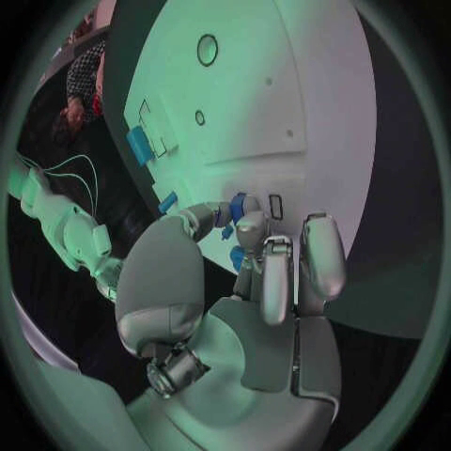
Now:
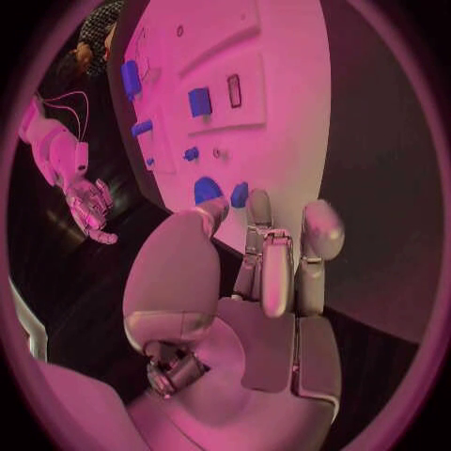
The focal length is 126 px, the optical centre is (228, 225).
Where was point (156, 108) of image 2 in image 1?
[178, 181]
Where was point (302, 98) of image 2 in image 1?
[336, 218]
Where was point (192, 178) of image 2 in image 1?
[226, 243]
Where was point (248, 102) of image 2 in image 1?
[289, 217]
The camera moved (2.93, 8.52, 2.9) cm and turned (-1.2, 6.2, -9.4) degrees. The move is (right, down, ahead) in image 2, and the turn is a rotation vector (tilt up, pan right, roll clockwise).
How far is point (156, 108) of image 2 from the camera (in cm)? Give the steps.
Match in image 1: (178, 181)
Lens distortion: too large to triangulate
Depth by eye ≈ 16.7 cm
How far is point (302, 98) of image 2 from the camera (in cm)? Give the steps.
Match in image 1: (336, 218)
Lens distortion: too large to triangulate
Depth by eye ≈ 6.8 cm
